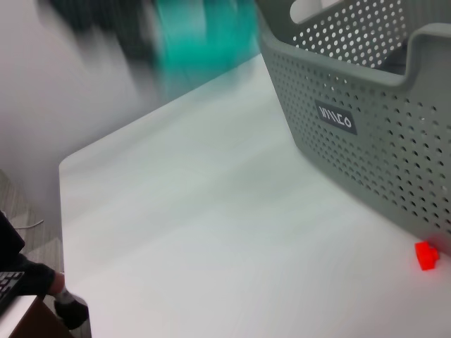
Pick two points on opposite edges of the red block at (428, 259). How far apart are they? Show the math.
True size ≈ 2.1 cm
Endpoints: (424, 242), (431, 269)
Size in the image = √((431 − 424)² + (269 − 242)²) = 28 px
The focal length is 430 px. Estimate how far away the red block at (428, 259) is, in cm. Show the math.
Distance = focal length × true size / size in the image = 430 × 2.1 / 28 = 32.2 cm
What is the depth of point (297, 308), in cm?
35.2
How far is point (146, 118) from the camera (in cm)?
81.9
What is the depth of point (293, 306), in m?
0.35
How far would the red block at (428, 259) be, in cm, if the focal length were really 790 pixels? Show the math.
Distance = focal length × true size / size in the image = 790 × 2.1 / 28 = 59.2 cm
